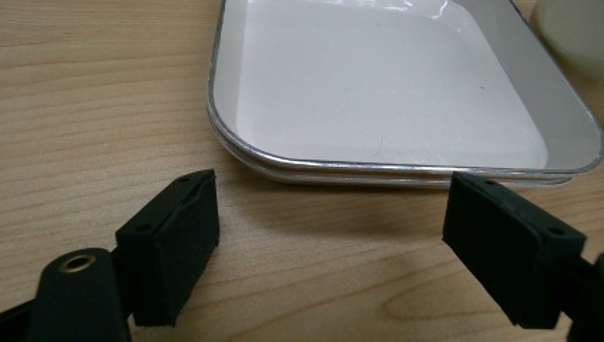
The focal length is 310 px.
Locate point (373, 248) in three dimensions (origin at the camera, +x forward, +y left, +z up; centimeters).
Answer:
(10.8, -2.5, -2.7)

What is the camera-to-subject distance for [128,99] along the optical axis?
0.13 meters

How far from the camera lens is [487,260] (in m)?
0.07

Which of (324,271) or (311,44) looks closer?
(324,271)

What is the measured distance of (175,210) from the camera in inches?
2.68

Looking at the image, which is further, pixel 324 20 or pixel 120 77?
pixel 324 20

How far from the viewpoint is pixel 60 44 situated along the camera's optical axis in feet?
0.44

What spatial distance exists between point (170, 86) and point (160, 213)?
0.09 meters

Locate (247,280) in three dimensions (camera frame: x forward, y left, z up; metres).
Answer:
(0.096, 0.017, -0.034)

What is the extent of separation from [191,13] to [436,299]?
0.17 metres

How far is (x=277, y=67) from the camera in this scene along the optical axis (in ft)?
0.46

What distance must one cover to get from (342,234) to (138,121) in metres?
0.09

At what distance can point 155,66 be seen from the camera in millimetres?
138

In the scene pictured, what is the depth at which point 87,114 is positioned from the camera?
11.9 centimetres

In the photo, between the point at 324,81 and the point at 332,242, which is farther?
the point at 324,81

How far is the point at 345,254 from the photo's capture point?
10.6 cm

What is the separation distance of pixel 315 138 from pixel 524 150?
0.305ft

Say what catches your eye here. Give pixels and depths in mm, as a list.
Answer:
- white square tray (398,91): 143 mm
